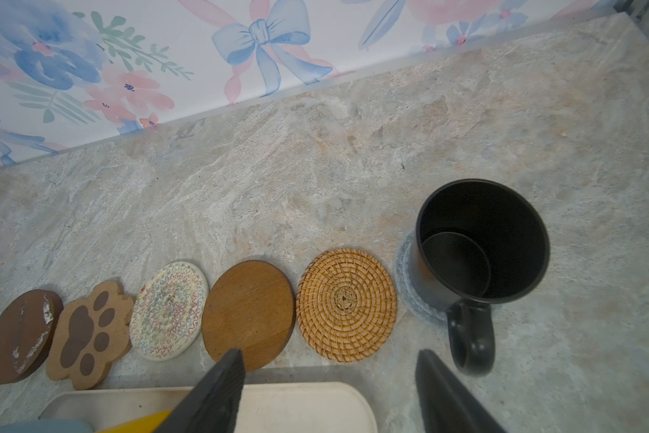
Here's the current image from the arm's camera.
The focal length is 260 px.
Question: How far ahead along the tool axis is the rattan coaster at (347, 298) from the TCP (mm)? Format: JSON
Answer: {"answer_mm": 143}

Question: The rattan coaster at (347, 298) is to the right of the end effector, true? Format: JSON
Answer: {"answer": true}

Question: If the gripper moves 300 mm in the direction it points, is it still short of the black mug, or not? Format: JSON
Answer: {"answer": false}

